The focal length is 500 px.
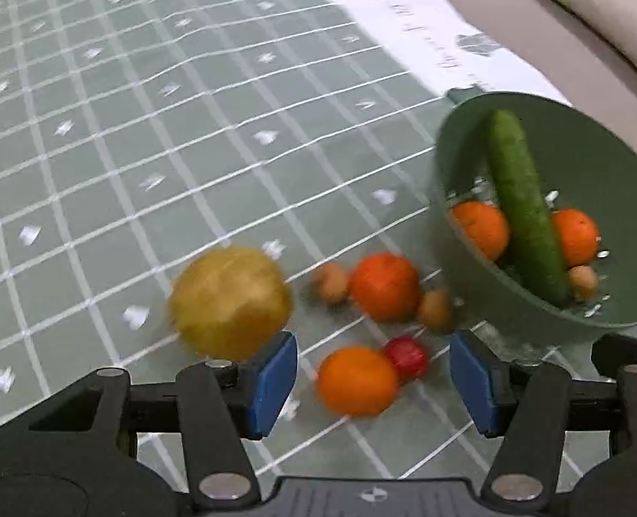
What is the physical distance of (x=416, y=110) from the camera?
427 mm

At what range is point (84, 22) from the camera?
0.447m

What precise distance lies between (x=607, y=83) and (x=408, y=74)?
11.05 inches

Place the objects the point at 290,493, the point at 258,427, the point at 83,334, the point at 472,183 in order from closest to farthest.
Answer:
1. the point at 290,493
2. the point at 258,427
3. the point at 83,334
4. the point at 472,183

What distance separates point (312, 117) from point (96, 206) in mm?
189

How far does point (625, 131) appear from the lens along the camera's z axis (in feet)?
1.561

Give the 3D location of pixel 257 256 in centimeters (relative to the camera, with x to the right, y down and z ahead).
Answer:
(-3.2, -0.1, 26.3)

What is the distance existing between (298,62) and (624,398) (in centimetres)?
42.8

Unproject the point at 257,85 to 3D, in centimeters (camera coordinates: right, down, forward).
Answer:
(-5.6, -15.1, 41.8)

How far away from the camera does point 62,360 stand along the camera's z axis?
0.886 feet

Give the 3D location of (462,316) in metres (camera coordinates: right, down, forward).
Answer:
(0.095, 0.039, 0.320)

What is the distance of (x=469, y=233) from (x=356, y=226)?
0.080 metres

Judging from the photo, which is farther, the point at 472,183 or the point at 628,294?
the point at 472,183

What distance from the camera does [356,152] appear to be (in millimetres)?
389

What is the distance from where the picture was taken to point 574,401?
0.088 metres

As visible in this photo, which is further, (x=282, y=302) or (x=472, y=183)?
(x=472, y=183)

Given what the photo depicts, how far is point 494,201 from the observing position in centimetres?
37.7

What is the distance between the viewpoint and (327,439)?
0.268 m

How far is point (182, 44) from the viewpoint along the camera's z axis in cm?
43.8

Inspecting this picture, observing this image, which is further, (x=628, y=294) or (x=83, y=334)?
(x=628, y=294)

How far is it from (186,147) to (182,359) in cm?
16.9

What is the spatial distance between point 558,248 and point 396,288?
12.4 centimetres

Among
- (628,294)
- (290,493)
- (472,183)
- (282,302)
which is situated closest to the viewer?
(290,493)
